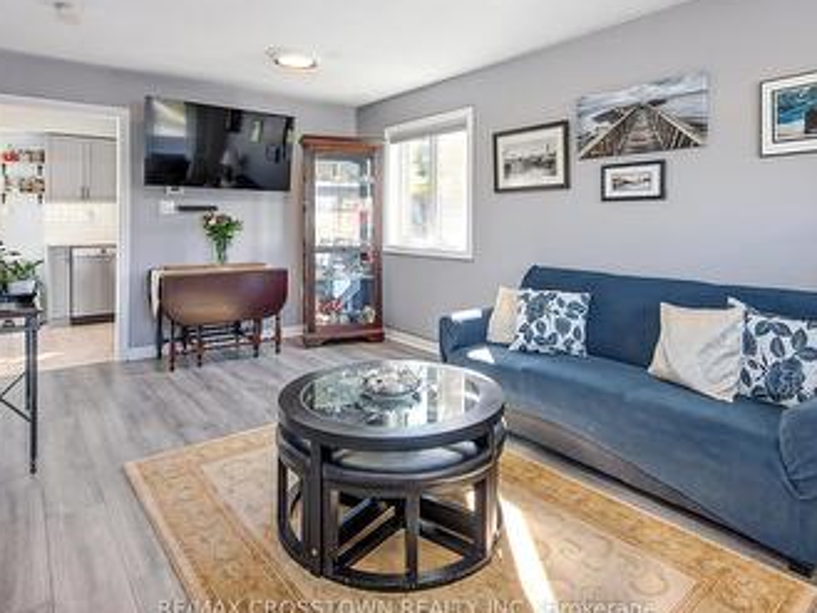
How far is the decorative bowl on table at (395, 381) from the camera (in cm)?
212.7
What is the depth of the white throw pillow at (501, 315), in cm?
321.7
